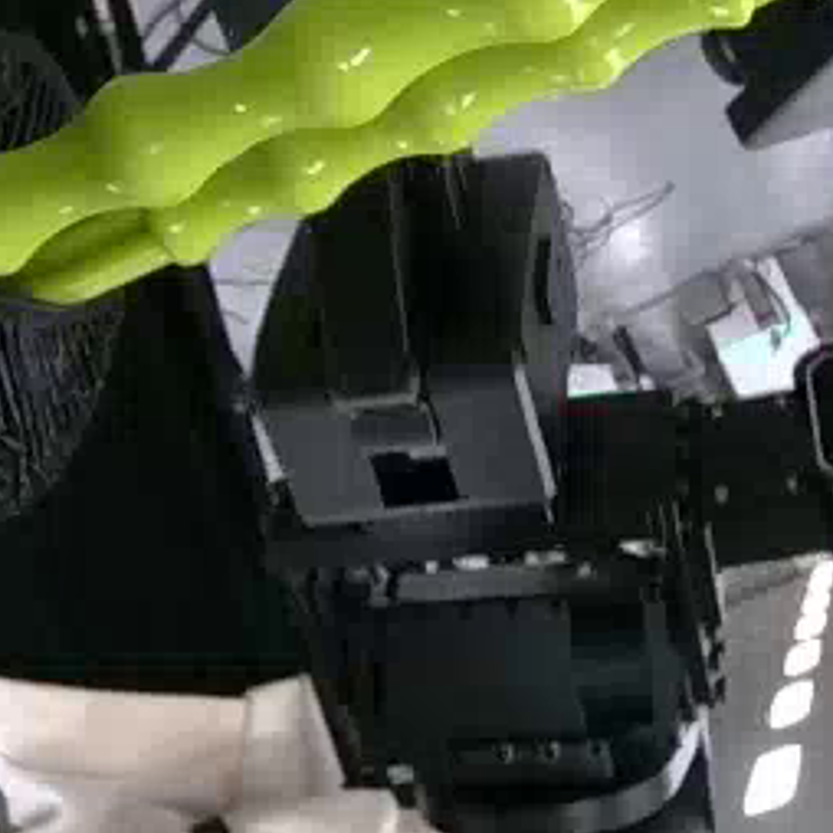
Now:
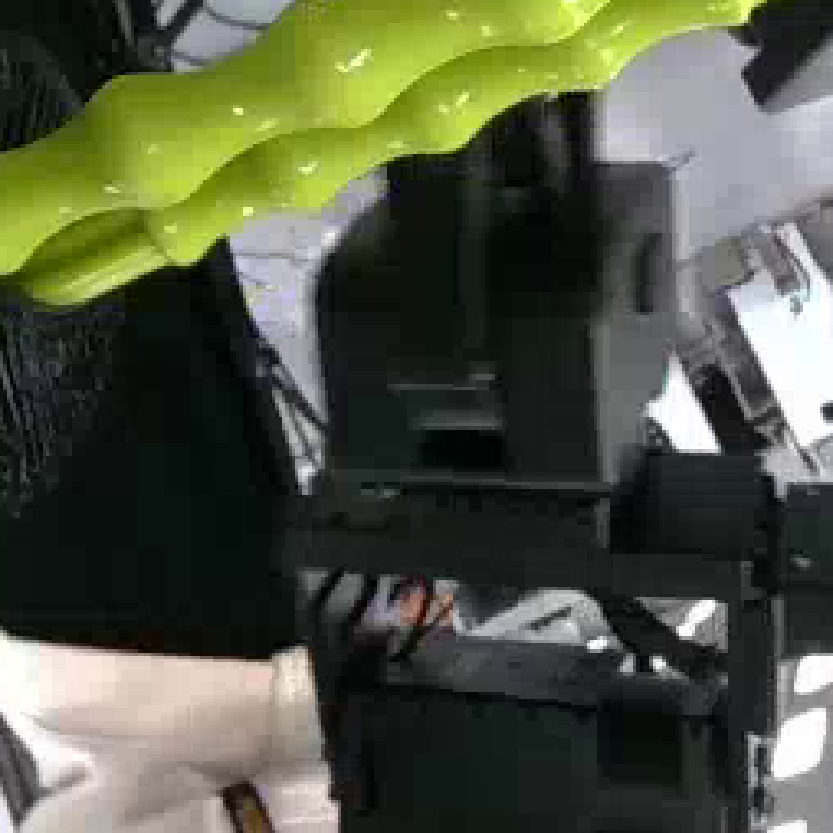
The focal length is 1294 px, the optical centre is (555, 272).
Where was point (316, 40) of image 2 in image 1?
moved
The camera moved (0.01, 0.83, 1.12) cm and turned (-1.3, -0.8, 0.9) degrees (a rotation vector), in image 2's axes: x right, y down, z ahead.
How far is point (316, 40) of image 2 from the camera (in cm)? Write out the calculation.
In image 1: it moved, so can't triangulate
Depth by eye ≈ 13.5 cm
